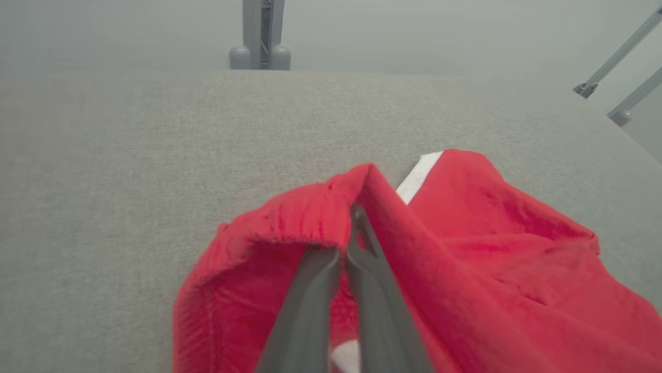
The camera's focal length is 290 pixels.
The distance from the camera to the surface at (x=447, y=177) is 22.7 centimetres.
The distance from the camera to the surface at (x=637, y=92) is 82.5 centimetres.
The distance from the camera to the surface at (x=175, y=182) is 19.3 centimetres.
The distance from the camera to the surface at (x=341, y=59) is 62.4 centimetres.
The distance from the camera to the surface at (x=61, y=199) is 17.2 centimetres.
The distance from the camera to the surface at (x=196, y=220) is 17.8 centimetres.
